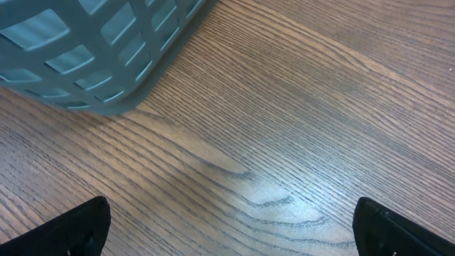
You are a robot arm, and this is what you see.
Operator: Alignment to the basket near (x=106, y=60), two components please: lateral and vertical. Tell me briefly.
Robot: 6.6 cm left and 5.0 cm up.
Operator: camera to the basket distance pls
Tell me briefly.
Robot: About 12.6 cm.
